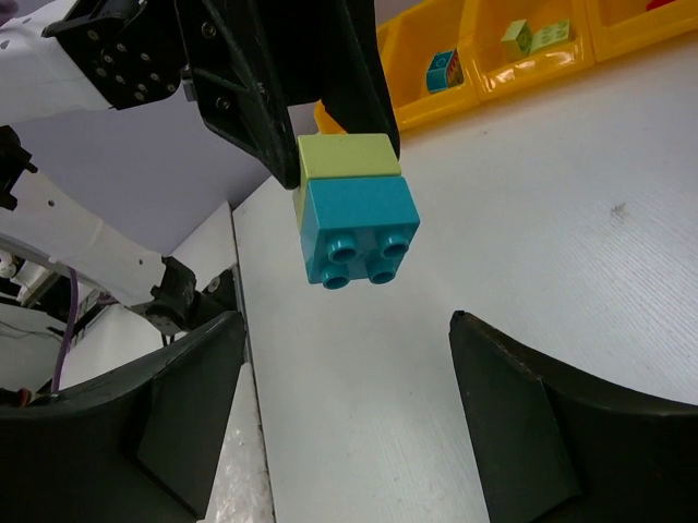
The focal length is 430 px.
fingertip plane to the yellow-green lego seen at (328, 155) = 3.6cm
